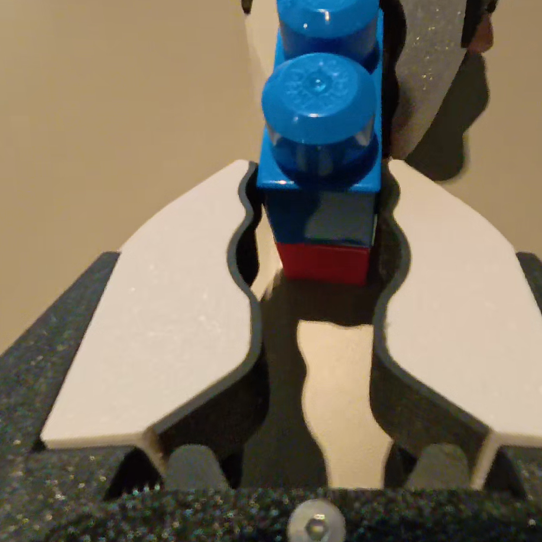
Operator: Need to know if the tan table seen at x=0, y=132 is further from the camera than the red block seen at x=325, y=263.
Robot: Yes
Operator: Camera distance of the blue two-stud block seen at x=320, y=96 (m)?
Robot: Roughly 0.100 m
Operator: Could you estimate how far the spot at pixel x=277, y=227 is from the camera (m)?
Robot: Roughly 0.139 m
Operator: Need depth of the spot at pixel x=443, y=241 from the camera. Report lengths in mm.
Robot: Roughly 95 mm
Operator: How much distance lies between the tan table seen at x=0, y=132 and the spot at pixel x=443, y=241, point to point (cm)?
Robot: Roughly 22.1 cm
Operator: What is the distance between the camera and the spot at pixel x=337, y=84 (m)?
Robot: Roughly 0.100 m
